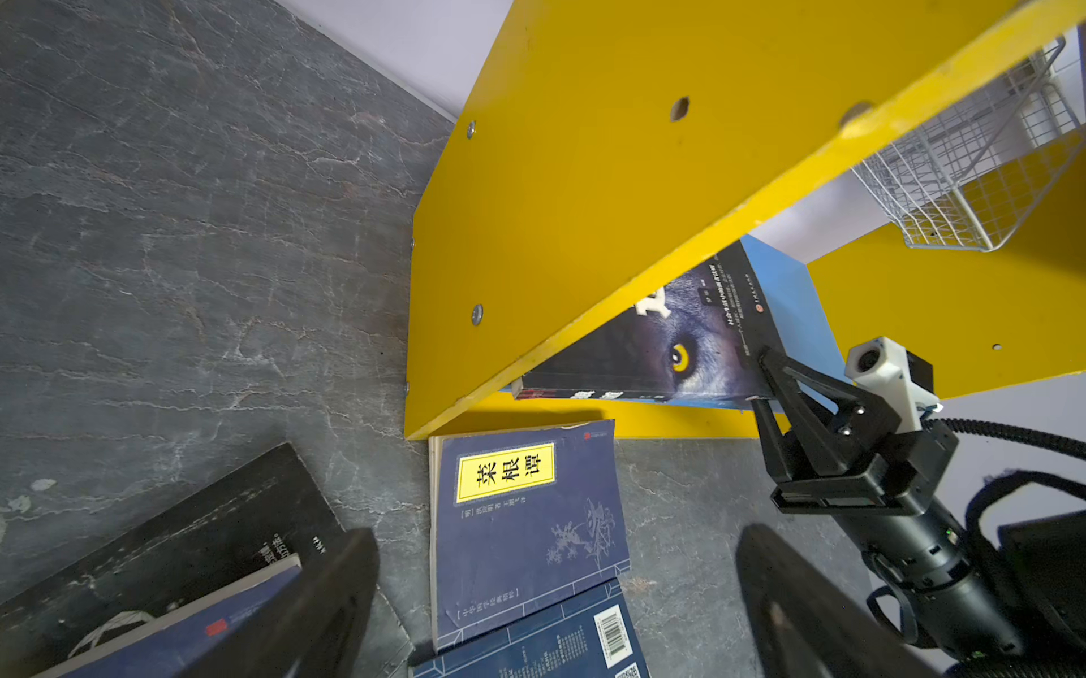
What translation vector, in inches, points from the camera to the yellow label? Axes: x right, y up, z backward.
(-1.4, -4.0, -11.7)
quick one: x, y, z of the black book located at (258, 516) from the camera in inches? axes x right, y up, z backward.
(-6.5, -3.8, -8.5)
